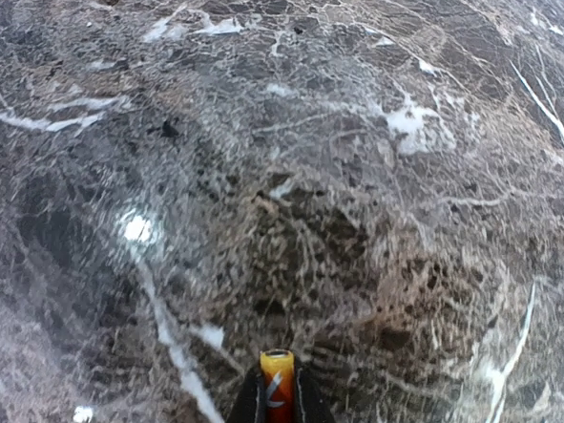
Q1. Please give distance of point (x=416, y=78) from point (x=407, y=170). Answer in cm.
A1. 4.7 centimetres

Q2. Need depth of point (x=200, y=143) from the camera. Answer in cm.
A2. 11.5 centimetres

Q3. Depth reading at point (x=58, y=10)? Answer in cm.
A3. 12.2 centimetres

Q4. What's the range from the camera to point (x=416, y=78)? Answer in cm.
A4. 13.1 centimetres

